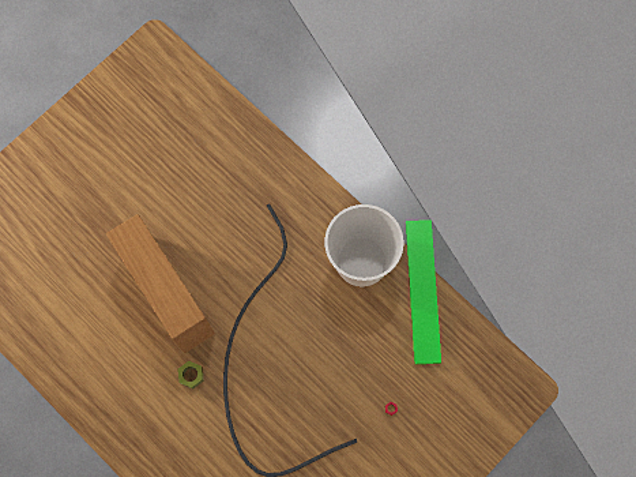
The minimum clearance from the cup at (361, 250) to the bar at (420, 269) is 0.9 inches.
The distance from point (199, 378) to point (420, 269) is 10.8 inches.
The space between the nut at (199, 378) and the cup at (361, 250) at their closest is 7.1 inches.
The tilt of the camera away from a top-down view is 16°.
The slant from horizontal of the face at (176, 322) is 0°.
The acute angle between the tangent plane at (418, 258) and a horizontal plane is 0°.
